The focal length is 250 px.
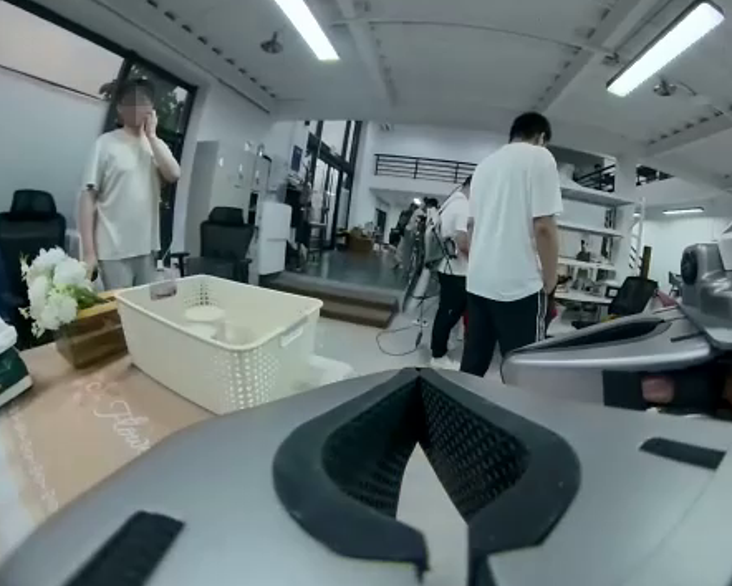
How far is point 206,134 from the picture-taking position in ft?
7.87

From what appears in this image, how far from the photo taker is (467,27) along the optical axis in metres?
1.22

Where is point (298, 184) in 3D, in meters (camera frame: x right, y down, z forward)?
(-1.135, -1.714, 3.824)

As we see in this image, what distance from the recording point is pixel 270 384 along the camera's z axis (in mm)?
392

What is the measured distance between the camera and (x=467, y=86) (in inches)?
82.28

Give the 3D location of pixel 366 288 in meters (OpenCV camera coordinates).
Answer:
(0.009, -0.056, 3.582)

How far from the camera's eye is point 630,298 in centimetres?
170.1

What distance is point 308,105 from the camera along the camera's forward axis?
3021 mm

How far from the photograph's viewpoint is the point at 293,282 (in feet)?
11.68

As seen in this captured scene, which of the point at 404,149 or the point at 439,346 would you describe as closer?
the point at 439,346

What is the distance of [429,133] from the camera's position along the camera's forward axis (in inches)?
174.79

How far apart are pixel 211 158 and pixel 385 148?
11.904 feet

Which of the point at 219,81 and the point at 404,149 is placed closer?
the point at 219,81

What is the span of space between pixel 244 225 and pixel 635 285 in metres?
3.94

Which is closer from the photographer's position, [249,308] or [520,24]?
[249,308]

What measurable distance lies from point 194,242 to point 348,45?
8.530 feet

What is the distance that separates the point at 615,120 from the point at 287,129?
4.93 m

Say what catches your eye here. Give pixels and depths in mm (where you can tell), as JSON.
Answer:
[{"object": "basket", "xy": [226, 341]}, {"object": "cup", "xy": [202, 313], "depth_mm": 499}]
